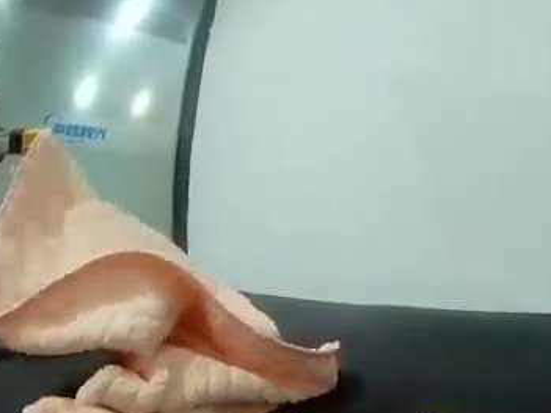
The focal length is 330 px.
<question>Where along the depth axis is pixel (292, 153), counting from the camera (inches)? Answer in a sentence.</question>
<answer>It's 33.4 inches away.</answer>
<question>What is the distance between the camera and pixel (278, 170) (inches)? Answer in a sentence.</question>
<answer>It's 34.7 inches away.</answer>
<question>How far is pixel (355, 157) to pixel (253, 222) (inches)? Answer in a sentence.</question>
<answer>My estimate is 14.3 inches.</answer>
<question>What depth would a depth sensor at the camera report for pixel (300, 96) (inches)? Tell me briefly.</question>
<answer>Somewhere near 33.4 inches.</answer>
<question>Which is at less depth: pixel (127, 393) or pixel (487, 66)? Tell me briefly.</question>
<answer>Looks like pixel (127, 393).</answer>
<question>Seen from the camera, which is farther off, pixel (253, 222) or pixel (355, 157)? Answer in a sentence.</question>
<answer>The more distant is pixel (253, 222).</answer>
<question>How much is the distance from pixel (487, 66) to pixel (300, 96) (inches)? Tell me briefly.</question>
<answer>Approximately 18.6 inches.</answer>
